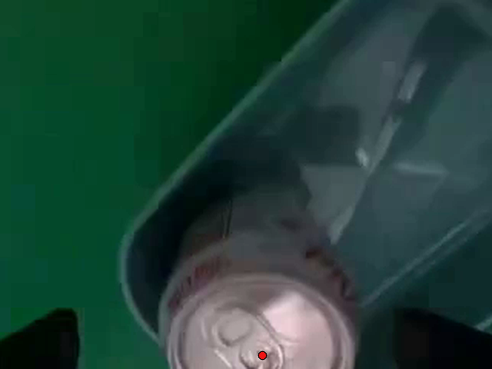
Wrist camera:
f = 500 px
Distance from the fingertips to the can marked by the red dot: 2 cm.
